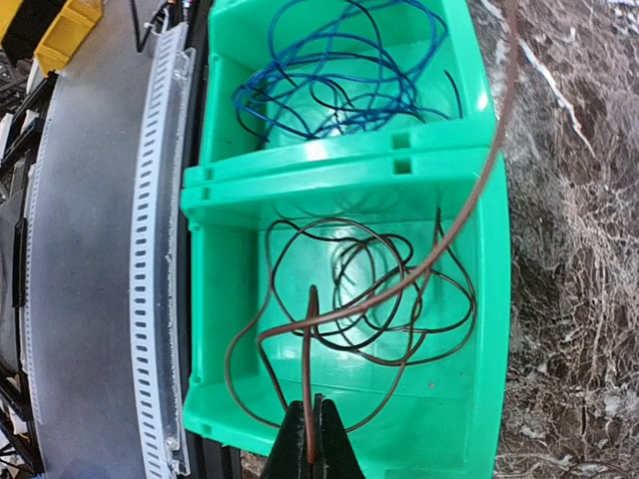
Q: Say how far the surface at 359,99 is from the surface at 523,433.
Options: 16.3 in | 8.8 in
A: 8.8 in
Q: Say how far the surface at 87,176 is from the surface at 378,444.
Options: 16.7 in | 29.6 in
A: 16.7 in
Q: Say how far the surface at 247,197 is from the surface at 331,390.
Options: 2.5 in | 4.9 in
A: 4.9 in
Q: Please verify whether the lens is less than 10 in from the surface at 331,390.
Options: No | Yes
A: Yes
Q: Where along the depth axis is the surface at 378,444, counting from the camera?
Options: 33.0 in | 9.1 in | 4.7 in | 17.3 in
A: 4.7 in
